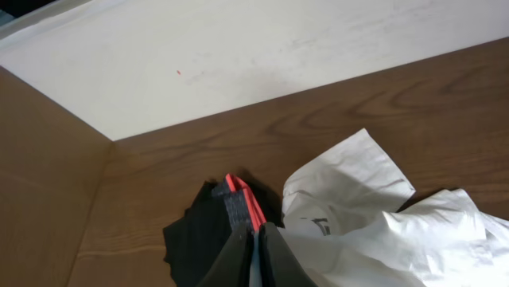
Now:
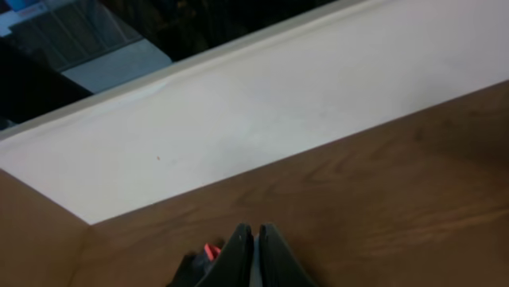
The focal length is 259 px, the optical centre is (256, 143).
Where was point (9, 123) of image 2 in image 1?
[9, 18]
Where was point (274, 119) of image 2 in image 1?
[322, 32]
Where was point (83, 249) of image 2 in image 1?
[106, 164]
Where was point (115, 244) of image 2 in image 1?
[137, 163]
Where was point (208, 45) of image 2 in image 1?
out of view
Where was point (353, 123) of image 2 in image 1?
[424, 45]
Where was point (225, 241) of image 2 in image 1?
[250, 173]
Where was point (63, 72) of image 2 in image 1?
out of view
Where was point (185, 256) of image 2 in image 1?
[205, 183]
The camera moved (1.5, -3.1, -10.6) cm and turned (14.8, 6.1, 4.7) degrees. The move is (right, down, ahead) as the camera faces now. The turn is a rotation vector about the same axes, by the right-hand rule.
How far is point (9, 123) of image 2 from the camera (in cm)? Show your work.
In image 1: (9, 18)
Lens distortion: small
Corrected for the turn = (9, 18) rotated by (-14.8, -6.1, -4.7) degrees = (-33, 105)
Parallax in x = -33 − 9 = -42 px
Pixels from centre = -33 − 256 = -289 px
Depth = (focal length × move right − pixels from centre × move ahead) ÷ parallax = (259 × 1.5 − (-289) × (-10.6)) ÷ (-42) = (388.5 − 3063.4) ÷ (-42) = -2674.9 ÷ (-42) = 63.7 cm
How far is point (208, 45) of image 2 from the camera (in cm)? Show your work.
In image 1: out of view, so can't triangulate
Depth ≈ 60.2 cm
